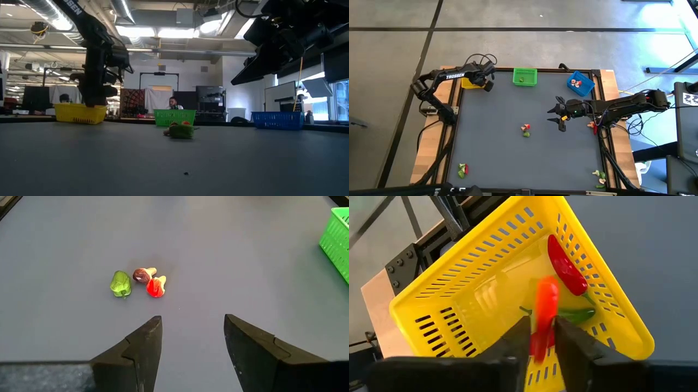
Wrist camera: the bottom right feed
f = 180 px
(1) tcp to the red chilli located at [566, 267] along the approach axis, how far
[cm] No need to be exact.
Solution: 4 cm from the fingertips.
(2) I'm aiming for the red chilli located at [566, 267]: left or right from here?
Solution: I'd say right.
